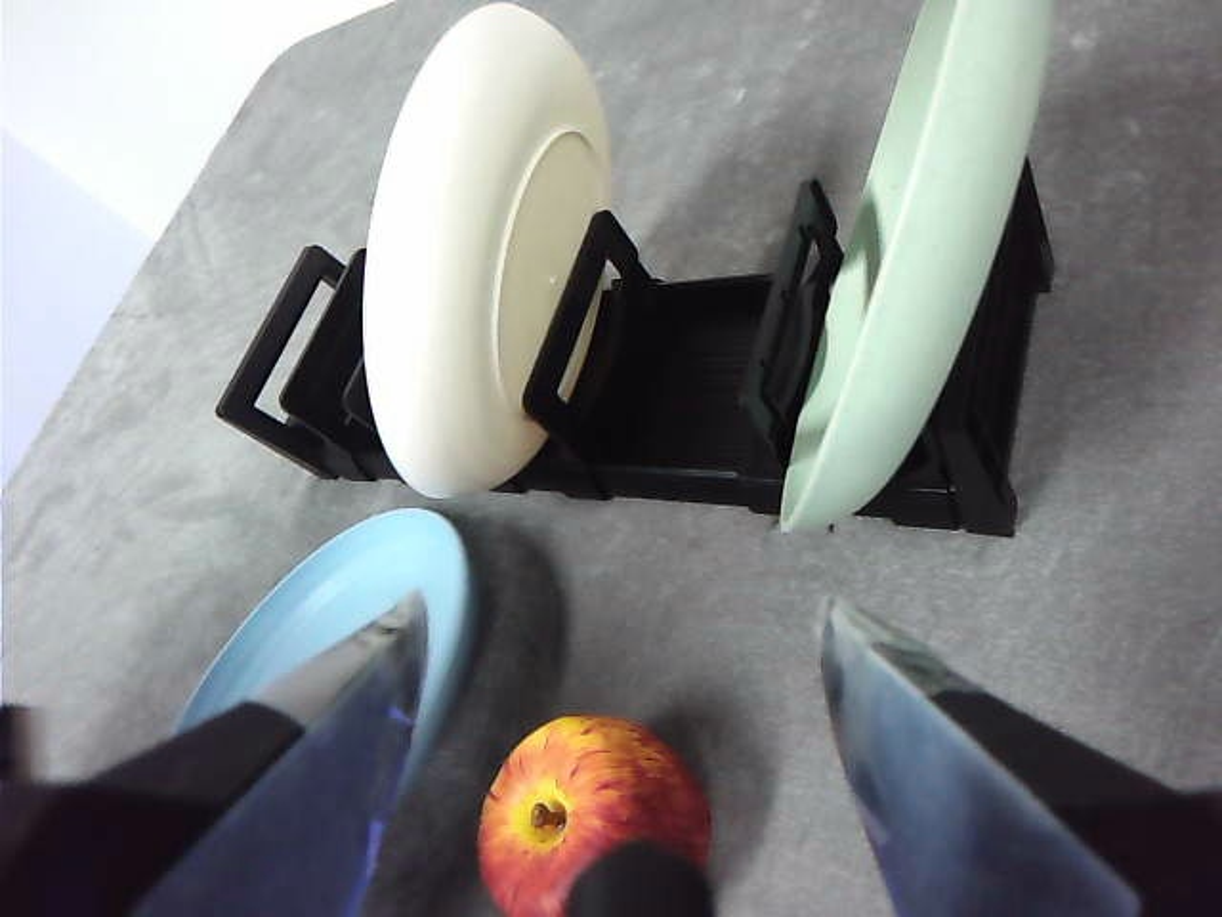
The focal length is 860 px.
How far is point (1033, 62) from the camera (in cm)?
19.2
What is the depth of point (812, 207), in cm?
33.4
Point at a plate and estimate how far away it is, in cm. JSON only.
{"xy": [493, 182], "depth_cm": 28.8}
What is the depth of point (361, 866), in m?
0.107
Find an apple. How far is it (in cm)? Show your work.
Location: (592, 784)
Endpoints: (478, 844), (689, 772)
Apparent size = √((689 − 478)² + (844 − 772)²) = 223 px
True size ≈ 7.4 cm
Depth = focal length × true size ÷ apparent size = 860 × 7.4 ÷ 223 = 28.5 cm
